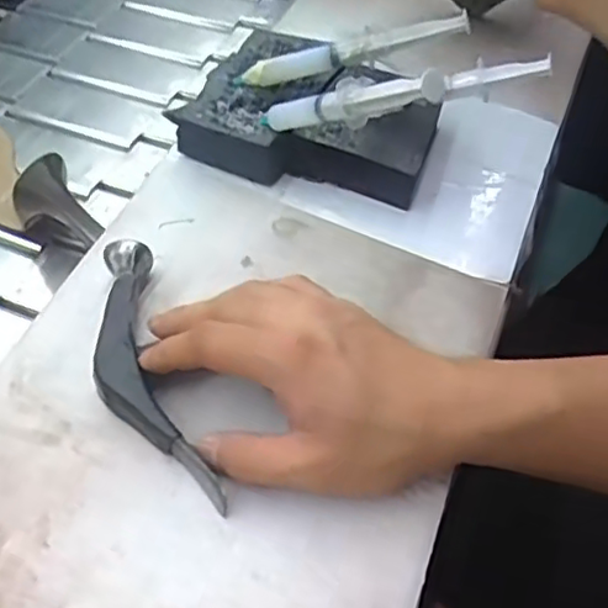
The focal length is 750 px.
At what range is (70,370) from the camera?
415 millimetres

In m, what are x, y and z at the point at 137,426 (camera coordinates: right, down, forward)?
(-0.085, 0.062, 0.382)

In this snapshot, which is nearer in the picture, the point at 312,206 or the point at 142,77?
the point at 312,206

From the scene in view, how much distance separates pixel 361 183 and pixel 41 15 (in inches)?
18.29

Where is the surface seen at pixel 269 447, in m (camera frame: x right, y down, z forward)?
(-0.016, 0.067, 0.350)

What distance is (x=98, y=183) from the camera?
1.938 feet

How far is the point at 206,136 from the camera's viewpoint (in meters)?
0.495

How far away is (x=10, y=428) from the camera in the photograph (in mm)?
390

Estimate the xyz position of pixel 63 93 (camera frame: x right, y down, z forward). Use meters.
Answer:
(-0.216, -0.189, 0.668)

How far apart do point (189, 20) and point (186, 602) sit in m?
0.591

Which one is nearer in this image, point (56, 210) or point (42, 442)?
point (42, 442)

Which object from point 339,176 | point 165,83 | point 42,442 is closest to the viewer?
point 42,442

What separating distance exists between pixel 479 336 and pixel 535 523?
7.08 inches

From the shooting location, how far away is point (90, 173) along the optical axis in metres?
0.593

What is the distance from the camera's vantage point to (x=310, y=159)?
1.610 feet

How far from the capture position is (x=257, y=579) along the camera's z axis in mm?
346

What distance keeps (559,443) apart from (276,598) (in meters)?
0.148

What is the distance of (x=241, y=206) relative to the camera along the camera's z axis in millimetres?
491

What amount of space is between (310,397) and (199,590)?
10.2cm

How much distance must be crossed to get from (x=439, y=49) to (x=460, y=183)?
0.091 m

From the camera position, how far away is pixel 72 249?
0.553m

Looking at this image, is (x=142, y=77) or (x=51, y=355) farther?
(x=142, y=77)

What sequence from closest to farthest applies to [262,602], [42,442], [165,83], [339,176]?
[262,602] → [42,442] → [339,176] → [165,83]
